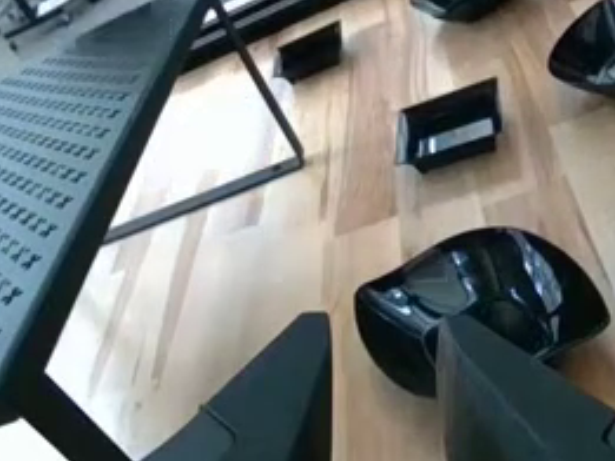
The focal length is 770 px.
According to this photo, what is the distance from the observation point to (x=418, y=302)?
31.4 cm

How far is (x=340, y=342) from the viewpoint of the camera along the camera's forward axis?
1.182ft

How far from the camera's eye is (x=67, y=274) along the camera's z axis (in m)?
0.224

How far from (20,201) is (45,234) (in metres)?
0.045

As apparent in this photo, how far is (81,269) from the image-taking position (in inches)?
9.06

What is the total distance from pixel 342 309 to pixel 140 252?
20.1cm

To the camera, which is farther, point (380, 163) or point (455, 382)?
point (380, 163)

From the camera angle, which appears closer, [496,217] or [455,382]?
[455,382]

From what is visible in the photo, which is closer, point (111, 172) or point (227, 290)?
point (111, 172)

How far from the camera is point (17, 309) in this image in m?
0.212

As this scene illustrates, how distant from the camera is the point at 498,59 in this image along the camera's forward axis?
50.7cm

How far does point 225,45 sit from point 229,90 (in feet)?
0.315

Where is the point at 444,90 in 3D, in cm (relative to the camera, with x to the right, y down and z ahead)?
(9.1, -9.4, 50.7)

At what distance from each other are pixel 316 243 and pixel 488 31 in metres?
0.226

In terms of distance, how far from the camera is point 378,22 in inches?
26.14

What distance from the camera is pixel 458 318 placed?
0.106m

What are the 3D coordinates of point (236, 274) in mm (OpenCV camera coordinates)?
(-41, 25, 449)
